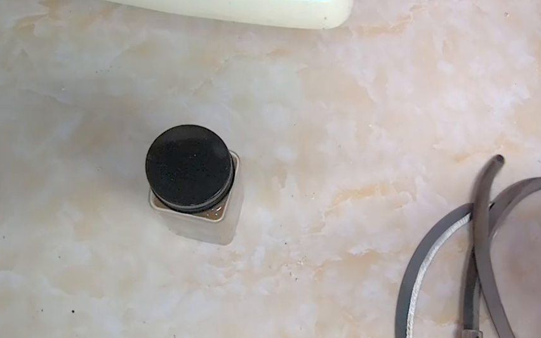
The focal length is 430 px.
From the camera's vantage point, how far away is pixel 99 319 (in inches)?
12.05

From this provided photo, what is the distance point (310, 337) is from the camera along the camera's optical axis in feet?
1.000

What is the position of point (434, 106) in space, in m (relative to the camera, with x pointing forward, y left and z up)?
(0.365, -0.148, 0.053)

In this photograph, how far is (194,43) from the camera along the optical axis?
37.0 centimetres

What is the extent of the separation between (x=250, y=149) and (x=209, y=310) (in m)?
0.117

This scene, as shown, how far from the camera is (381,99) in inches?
14.34

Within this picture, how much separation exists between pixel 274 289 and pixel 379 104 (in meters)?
0.170

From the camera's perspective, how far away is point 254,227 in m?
0.327

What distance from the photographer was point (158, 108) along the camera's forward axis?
0.352 metres

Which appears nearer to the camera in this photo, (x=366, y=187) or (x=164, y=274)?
(x=164, y=274)

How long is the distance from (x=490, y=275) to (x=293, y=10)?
0.258 meters

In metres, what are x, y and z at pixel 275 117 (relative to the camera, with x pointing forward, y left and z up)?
(0.355, -0.008, 0.039)

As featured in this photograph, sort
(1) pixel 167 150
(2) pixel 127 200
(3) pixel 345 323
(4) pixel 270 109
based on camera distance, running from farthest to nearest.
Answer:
(4) pixel 270 109 > (2) pixel 127 200 > (3) pixel 345 323 > (1) pixel 167 150

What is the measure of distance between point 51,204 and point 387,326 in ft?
0.817

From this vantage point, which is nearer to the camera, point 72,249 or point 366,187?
point 72,249

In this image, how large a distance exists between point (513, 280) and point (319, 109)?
21.3 centimetres

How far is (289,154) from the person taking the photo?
0.346 m

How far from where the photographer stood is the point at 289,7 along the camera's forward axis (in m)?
0.352

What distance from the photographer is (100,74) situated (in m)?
0.358

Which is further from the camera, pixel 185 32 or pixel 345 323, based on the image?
pixel 185 32

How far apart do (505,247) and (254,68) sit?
0.254m

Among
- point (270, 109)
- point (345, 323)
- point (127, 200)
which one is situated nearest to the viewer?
point (345, 323)

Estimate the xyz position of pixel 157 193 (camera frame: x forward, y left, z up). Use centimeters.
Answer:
(22.8, 5.3, -1.2)
